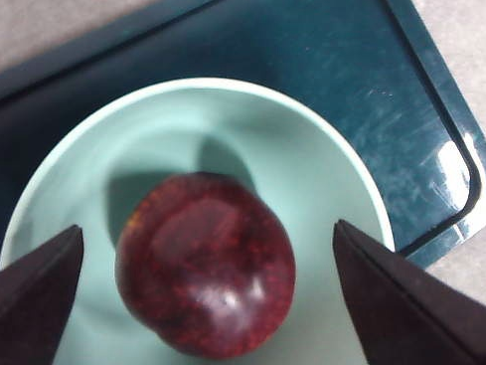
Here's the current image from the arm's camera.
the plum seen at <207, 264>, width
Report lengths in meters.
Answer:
0.061 m
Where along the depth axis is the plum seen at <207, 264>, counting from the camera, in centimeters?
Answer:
13.6 cm
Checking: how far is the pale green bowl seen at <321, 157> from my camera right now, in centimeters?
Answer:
16.3 cm
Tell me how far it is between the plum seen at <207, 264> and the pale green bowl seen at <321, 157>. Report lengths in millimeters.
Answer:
57 mm
